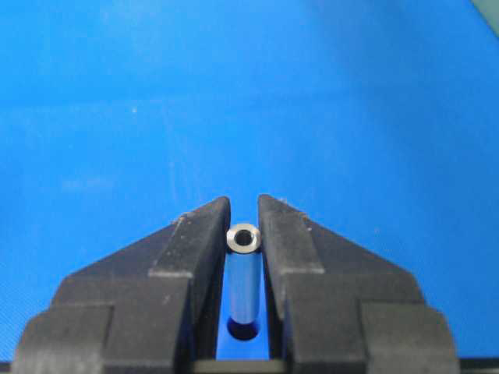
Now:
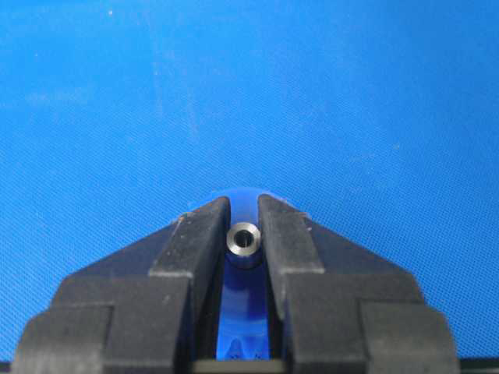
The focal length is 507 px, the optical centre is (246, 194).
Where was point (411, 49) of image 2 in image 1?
[390, 150]
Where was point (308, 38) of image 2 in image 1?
[303, 139]
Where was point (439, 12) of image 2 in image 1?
[415, 118]
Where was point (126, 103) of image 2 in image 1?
[148, 193]
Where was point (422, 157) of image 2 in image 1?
[398, 247]
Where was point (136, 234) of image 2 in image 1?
hidden
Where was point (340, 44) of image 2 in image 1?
[330, 145]
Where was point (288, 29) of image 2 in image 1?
[286, 130]
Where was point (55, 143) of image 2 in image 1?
[87, 228]
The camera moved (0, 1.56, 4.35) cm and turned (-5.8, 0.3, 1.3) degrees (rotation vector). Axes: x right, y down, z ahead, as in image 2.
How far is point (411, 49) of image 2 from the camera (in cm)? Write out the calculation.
Match in image 1: (390, 150)
Lens distortion: small
Without the rotation = (390, 150) rotated by (5.8, -0.3, -1.3) degrees = (388, 94)
Disparity in y = 94 − 49 = 45 px
Pixels from centre = 94 − 194 = -100 px
Depth = (focal length × move down − pixels from centre × move ahead) ÷ disparity = (507 × 1.56 − (-100) × 4.35) ÷ 45 = (790.92 − (-435)) ÷ 45 = 1225.92 ÷ 45 = 27.2 cm
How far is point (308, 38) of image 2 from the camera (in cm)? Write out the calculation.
Match in image 1: (303, 139)
Lens distortion: small
Without the rotation = (303, 139) rotated by (5.8, -0.3, -1.3) degrees = (299, 85)
Disparity in y = 85 − 38 = 47 px
Pixels from centre = 85 − 194 = -109 px
Depth = (focal length × move down − pixels from centre × move ahead) ÷ disparity = (507 × 1.56 − (-109) × 4.35) ÷ 47 = (790.92 − (-474.15)) ÷ 47 = 1265.07 ÷ 47 = 26.9 cm
